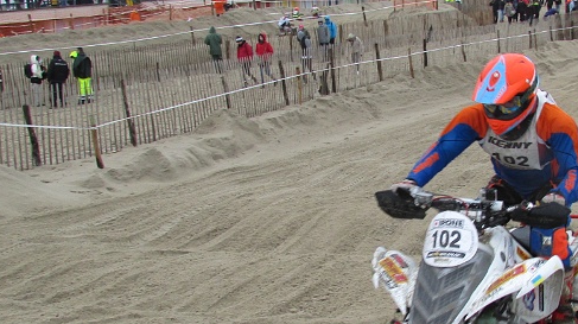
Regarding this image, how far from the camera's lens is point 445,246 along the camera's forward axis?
3.72 metres

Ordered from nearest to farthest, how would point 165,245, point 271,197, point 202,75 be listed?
point 165,245 → point 271,197 → point 202,75

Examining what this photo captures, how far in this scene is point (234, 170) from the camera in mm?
12278

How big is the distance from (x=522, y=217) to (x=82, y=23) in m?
28.7

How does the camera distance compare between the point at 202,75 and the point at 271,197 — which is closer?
the point at 271,197

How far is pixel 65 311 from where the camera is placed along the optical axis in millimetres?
6376

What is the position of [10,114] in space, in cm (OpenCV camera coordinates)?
(-579, -100, 1646)

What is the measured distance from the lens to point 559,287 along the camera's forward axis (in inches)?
156

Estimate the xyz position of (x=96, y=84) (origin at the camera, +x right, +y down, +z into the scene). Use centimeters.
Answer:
(-488, -199, 1989)

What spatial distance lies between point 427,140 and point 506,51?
11640 millimetres

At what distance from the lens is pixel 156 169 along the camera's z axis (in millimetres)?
12198

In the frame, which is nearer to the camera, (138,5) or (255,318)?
(255,318)

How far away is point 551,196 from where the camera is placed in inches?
151

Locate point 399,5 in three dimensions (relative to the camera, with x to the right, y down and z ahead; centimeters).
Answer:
(633, -896, 4184)

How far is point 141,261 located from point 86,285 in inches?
29.5

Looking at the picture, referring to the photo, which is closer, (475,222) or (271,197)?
(475,222)

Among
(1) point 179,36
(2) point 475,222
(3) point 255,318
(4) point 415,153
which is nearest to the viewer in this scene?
(2) point 475,222

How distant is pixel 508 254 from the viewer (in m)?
3.92

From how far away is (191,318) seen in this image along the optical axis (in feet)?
20.3

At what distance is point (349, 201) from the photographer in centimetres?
955

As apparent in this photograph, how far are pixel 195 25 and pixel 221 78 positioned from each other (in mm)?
14924

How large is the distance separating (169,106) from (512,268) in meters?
11.9

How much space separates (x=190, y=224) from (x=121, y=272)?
1.73 metres
